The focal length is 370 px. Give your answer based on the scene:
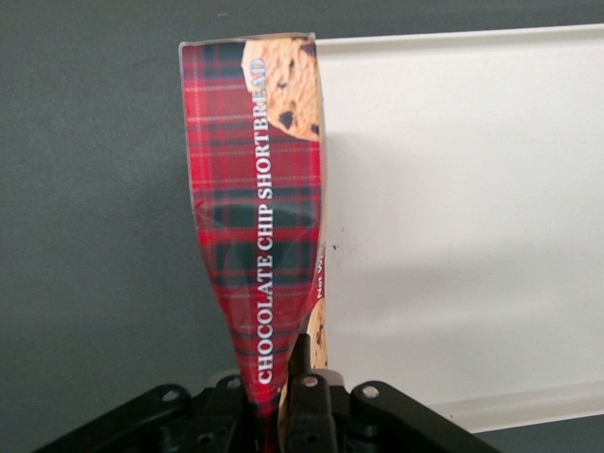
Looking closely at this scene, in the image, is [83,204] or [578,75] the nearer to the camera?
[83,204]

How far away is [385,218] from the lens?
245 mm

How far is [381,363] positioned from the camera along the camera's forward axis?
25.2 centimetres

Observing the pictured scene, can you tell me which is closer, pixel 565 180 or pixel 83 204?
pixel 83 204

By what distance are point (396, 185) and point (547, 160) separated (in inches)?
4.35

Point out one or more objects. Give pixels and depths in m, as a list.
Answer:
- tray (473, 208): 0.251 m
- red cookie box (260, 208): 0.101 m

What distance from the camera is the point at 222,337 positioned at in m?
0.240

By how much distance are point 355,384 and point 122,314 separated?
0.161 meters

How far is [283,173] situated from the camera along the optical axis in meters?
0.101

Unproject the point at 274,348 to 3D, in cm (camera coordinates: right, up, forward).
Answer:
(-0.9, -3.4, 10.6)

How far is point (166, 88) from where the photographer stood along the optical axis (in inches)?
8.86

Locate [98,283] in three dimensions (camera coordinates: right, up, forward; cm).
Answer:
(-13.0, -3.3, 22.9)

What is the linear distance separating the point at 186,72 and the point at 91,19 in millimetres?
175

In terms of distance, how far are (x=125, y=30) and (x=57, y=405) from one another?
0.237 metres

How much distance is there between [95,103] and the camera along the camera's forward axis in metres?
0.221

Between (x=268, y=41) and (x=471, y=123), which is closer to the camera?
(x=268, y=41)

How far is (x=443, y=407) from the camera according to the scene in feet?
0.850

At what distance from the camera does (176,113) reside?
0.744 feet
